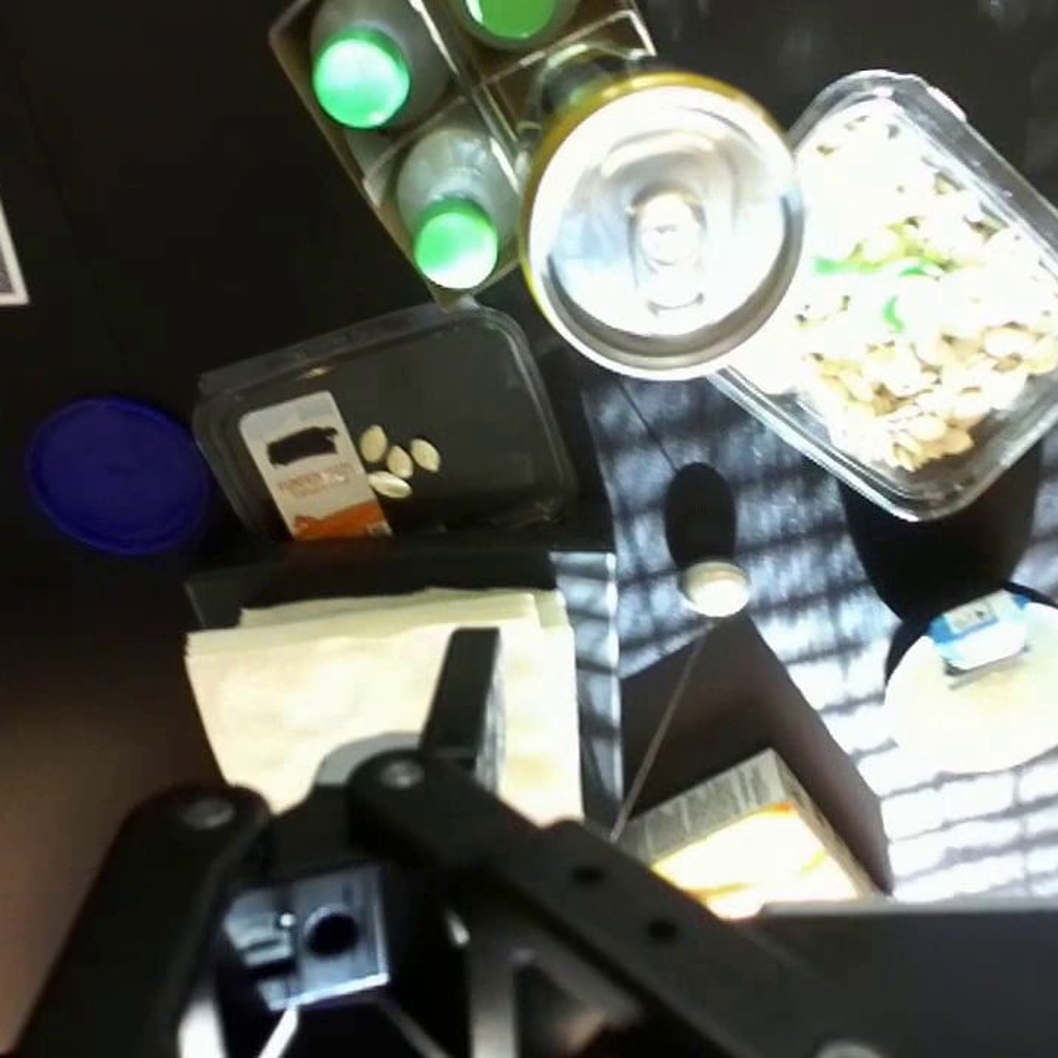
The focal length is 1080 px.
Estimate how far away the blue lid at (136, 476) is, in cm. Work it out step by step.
Real span ≈ 9.1 cm
Opposite edges: (28, 476), (207, 476)
Span in the image = 207 − 28 = 179 px
Distance = focal length × real span / span in the image = 1080 × 9.1 / 179 = 54.9 cm
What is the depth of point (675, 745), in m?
0.667
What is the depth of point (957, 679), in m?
0.584
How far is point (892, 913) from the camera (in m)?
0.096
